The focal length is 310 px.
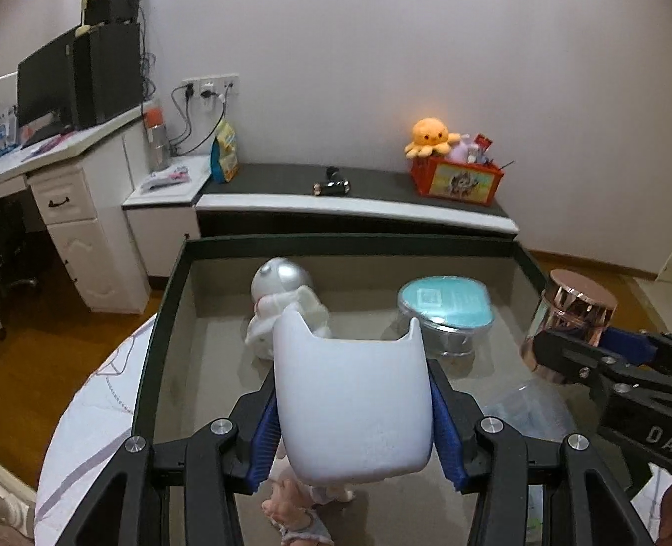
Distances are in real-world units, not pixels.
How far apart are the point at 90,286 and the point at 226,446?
129.7cm

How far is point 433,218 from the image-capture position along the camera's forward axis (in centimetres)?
98.3

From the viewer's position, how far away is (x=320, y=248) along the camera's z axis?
221mm

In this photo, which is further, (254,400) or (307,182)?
(307,182)

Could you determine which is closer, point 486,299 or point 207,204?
point 486,299

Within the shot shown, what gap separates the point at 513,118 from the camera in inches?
41.59

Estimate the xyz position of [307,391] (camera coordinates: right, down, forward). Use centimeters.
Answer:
(-0.8, 3.4, 8.4)

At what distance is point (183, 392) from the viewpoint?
16.6cm

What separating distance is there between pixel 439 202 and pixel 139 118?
47.45 inches

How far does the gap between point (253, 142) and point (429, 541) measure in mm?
1307

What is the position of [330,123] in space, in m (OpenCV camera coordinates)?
(-0.027, -0.594, 1.118)

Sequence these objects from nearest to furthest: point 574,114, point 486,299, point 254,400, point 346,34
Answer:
1. point 254,400
2. point 486,299
3. point 346,34
4. point 574,114

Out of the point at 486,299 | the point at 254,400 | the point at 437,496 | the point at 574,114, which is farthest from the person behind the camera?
the point at 574,114

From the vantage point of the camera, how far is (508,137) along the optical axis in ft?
3.670

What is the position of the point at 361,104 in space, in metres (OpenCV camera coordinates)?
(0.091, -0.661, 1.064)

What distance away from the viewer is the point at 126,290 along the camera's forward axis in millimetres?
966

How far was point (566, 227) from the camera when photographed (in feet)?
4.654

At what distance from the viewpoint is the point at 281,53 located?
3.009 ft

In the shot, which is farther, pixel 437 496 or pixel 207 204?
pixel 207 204

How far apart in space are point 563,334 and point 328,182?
3.267 feet

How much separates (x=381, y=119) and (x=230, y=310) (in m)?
1.121

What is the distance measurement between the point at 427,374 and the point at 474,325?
0.311ft

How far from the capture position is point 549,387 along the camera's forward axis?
126 millimetres
